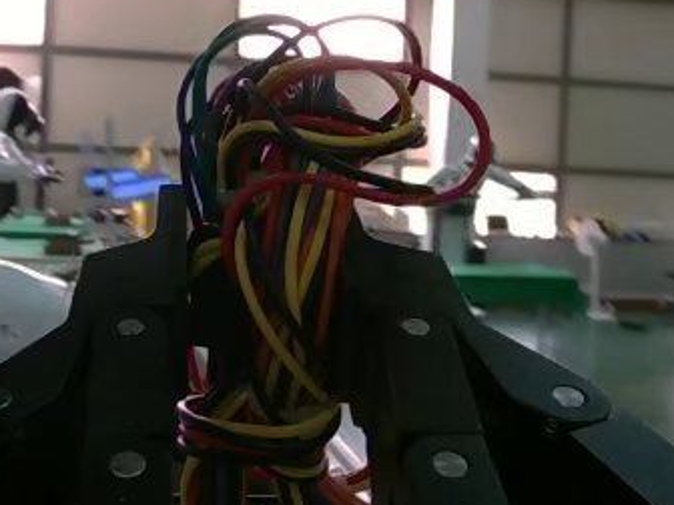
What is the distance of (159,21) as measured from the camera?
688.3 centimetres

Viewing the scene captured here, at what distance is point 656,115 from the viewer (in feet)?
26.243

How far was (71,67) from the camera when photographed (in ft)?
22.130

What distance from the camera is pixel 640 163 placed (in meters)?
8.031

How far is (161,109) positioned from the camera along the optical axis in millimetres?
6959

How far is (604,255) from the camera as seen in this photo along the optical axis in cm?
796.3

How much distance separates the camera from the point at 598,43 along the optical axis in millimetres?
7813

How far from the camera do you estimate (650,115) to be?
26.211 ft
